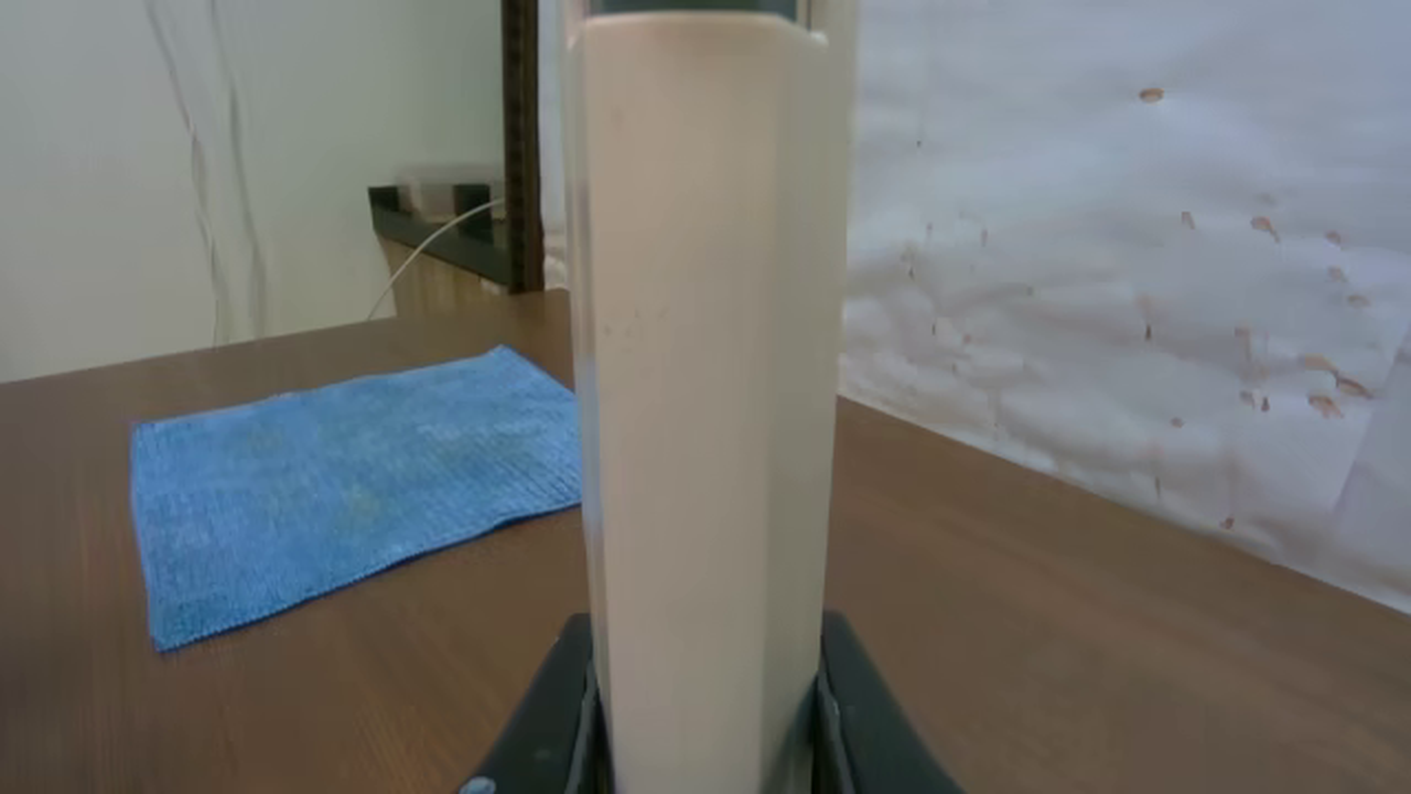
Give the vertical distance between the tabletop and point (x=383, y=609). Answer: Around 0.0 cm.
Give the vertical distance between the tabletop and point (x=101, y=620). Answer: Around 0.0 cm.
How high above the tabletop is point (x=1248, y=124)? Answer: Around 23.0 cm.
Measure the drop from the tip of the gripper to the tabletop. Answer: Around 17.6 cm.
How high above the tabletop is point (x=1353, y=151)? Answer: Around 21.9 cm.
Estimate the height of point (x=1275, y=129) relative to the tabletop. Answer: Around 22.8 cm.
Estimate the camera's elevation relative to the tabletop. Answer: Around 24.3 cm.
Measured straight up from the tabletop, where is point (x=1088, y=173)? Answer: Around 19.9 cm.
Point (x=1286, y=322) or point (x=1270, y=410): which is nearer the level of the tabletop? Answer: Point (x=1270, y=410).
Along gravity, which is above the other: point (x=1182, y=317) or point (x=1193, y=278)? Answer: Point (x=1193, y=278).
